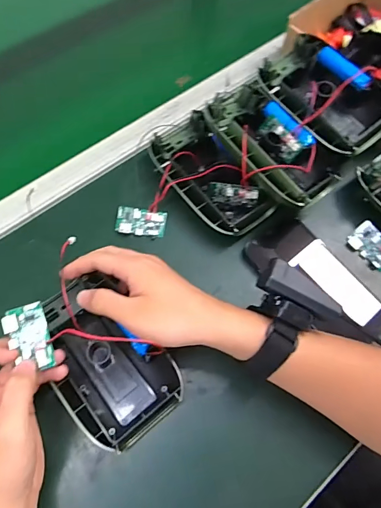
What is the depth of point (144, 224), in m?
0.446
